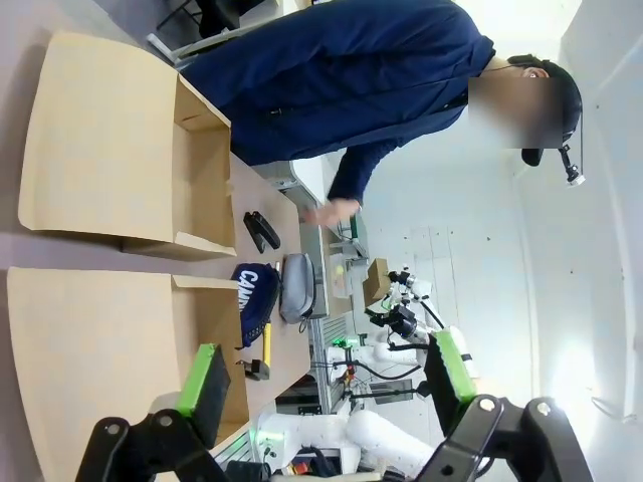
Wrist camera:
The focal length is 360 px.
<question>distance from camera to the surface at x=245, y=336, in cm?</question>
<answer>That's 64.9 cm.</answer>
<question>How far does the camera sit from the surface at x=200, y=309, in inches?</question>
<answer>About 23.2 in from the camera.</answer>
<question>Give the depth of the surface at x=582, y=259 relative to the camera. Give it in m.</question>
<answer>The surface at x=582, y=259 sits about 2.405 m away.</answer>
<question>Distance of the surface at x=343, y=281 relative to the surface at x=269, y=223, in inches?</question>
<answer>Roughly 56.7 in in a straight line.</answer>
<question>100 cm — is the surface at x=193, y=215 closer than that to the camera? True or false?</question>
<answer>True.</answer>
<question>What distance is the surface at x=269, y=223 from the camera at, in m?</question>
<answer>Roughly 1.002 m from the viewpoint.</answer>
